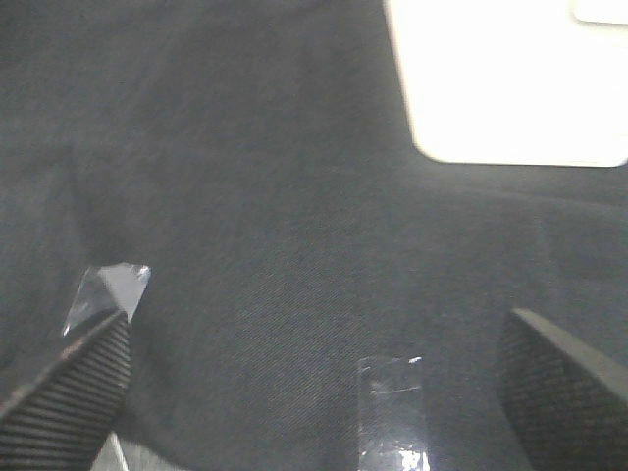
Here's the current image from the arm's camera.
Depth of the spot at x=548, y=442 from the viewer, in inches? Roughly 3.9 in.
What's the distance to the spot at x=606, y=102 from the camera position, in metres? Roughly 0.405 m.
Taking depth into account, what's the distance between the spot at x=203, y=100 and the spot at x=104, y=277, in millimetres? Roughly 213 mm.
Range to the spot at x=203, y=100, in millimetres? Roughly 504 mm.
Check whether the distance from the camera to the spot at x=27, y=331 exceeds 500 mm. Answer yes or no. No.
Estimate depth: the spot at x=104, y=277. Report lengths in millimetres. Roughly 380 mm.
